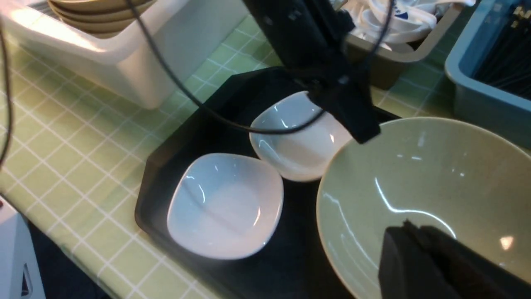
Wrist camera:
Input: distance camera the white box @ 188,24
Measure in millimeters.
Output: Depth: 520 millimeters.
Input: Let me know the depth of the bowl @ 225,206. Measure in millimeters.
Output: I'd say 457 millimeters.
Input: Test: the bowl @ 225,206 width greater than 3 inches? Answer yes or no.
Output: yes
